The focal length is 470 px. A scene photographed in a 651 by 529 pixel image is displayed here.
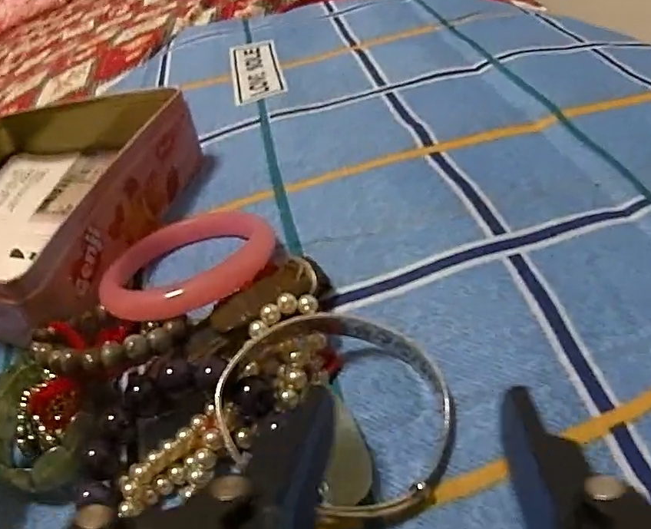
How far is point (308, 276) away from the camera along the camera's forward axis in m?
0.17

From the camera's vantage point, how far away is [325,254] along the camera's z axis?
7.52 inches

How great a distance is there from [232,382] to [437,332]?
0.07 m

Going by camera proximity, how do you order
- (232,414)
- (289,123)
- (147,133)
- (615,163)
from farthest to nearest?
1. (289,123)
2. (147,133)
3. (615,163)
4. (232,414)

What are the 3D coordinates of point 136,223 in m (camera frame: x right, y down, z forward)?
(-0.092, -0.020, 0.214)

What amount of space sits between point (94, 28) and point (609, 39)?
2.923 ft

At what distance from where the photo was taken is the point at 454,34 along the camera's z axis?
1.036 ft

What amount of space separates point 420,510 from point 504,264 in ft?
0.31

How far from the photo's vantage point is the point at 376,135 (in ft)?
0.81

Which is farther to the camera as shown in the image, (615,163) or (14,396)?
(615,163)

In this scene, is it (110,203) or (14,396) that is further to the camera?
(110,203)

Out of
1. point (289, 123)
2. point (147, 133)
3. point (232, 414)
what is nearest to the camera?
point (232, 414)

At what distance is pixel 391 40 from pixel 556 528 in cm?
34.4

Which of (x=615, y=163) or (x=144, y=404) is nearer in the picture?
(x=144, y=404)

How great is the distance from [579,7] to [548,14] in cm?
124.1

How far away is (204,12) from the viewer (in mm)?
511

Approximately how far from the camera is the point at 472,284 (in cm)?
16.3

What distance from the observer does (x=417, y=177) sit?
0.21 m

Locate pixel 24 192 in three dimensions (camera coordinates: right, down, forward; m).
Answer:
(-0.220, -0.052, 0.288)

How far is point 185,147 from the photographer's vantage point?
0.808 feet

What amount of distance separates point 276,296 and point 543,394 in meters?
0.09

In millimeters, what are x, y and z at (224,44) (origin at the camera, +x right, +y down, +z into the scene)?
(-93, -188, 370)

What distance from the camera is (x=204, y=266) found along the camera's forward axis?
204 mm
